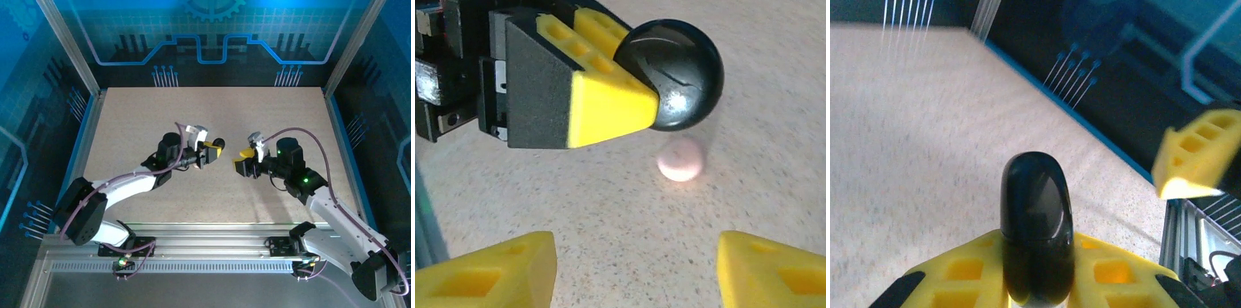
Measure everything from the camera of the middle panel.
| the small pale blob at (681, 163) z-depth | 34.5 centimetres |
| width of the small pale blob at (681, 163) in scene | 5.0 centimetres |
